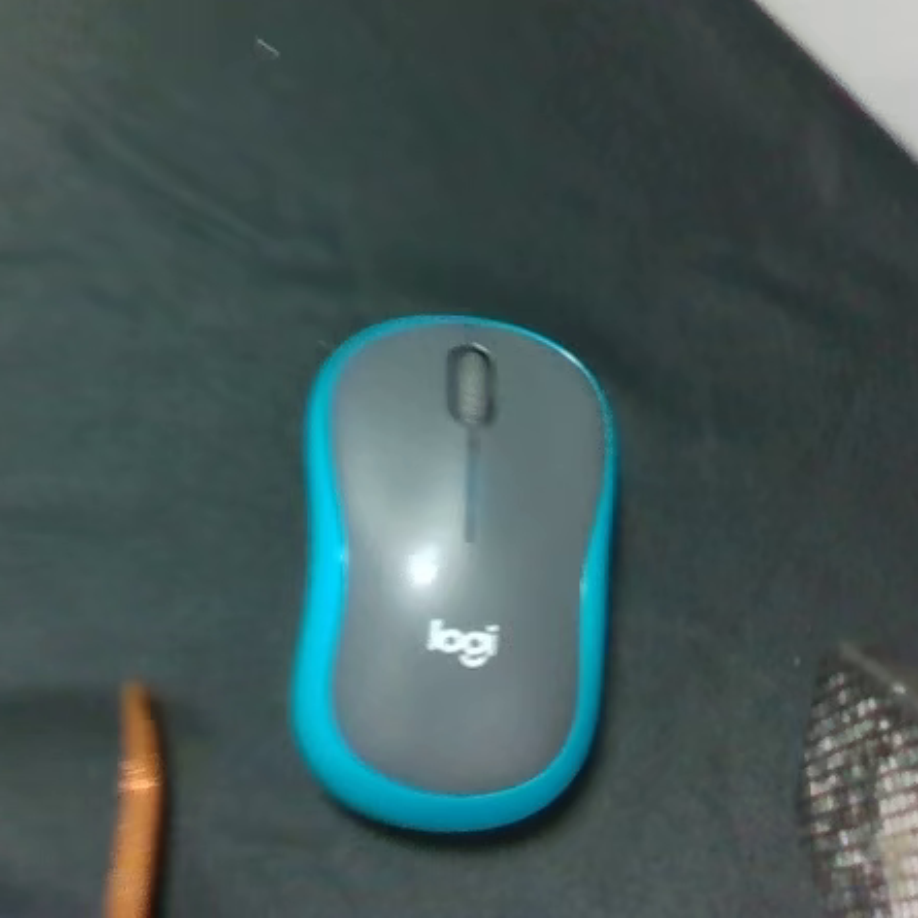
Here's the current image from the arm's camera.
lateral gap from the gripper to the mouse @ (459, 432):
1.2 in to the right
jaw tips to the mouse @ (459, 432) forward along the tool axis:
4.1 in
